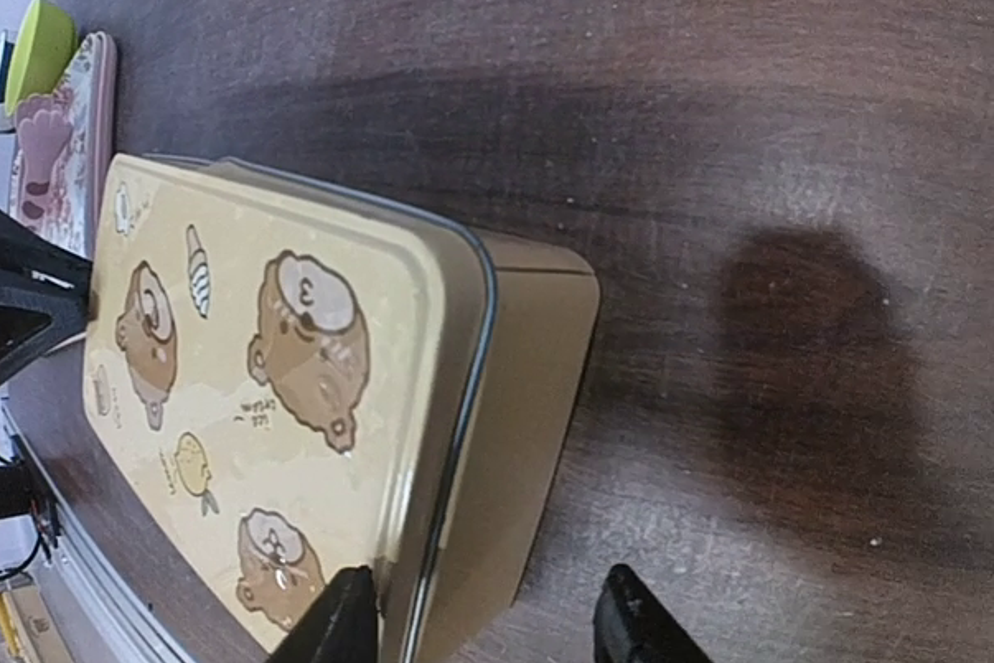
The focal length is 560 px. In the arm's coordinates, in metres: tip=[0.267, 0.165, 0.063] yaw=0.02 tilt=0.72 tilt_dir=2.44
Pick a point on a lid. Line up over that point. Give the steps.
Lid: at (289, 333)
Spot straight below the gripper: (597, 507)
Gap right in the image ≈ -0.038 m
Gap up in the image ≈ 0.048 m
Image right, in the arm's axes = (cos(yaw), sin(yaw)) = (cos(0.02), sin(0.02)) = (1.000, 0.020)
Image up, in the arm's axes = (-sin(yaw), cos(yaw)) = (-0.020, 1.000)
Move = gap right · image right + gap up · image up = -0.038 · (1.000, 0.020) + 0.048 · (-0.020, 1.000) = (-0.039, 0.047) m
Goal = tip + move = (0.267, 0.165) + (-0.039, 0.047) = (0.228, 0.212) m
Distance to move = √((-0.039)² + 0.047²) = 0.061 m
Lined up before the move (within 0.02 m)? 0.061 ≥ 0.02, so no
